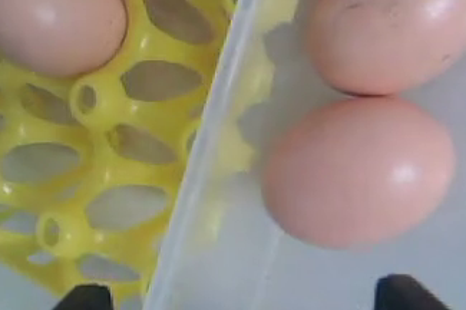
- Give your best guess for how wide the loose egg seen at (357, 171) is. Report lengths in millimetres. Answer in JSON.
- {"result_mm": 55}
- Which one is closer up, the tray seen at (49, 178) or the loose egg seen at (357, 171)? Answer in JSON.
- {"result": "loose egg"}
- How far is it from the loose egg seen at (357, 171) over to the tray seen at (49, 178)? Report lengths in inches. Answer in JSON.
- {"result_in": 5.4}
